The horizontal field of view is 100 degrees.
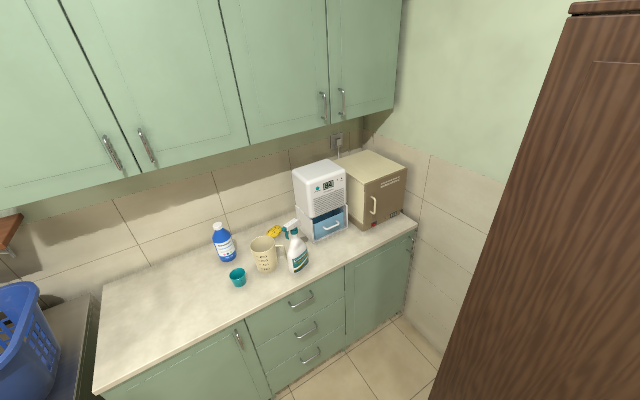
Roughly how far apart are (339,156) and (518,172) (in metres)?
1.112

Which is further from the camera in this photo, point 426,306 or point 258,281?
point 426,306

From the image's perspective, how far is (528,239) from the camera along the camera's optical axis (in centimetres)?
60.5

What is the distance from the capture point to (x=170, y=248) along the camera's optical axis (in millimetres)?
1328

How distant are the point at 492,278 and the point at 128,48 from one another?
116.2cm

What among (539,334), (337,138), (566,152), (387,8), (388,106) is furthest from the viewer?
(337,138)

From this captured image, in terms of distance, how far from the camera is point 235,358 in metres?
1.175

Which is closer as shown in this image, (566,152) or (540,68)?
(566,152)

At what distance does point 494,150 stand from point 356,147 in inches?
31.54

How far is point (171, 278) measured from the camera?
1241 millimetres

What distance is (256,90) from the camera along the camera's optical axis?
951mm

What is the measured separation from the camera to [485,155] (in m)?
1.036

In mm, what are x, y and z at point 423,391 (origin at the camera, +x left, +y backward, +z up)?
(-593, -1542, -1097)

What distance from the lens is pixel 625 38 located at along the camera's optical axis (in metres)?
0.393

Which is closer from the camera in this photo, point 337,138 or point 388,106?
point 388,106

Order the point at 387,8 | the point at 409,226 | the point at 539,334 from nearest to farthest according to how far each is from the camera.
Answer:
the point at 539,334 → the point at 387,8 → the point at 409,226

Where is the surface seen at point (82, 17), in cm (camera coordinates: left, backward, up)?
(58.5, -66.3, 44.9)

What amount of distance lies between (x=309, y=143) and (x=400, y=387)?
1498 millimetres

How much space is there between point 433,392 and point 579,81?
1.269m

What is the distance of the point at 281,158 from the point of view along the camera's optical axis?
1427 mm

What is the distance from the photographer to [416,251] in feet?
5.177

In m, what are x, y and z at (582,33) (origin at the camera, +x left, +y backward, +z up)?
(-0.418, -0.428, 0.265)

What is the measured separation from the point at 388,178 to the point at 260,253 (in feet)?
2.279
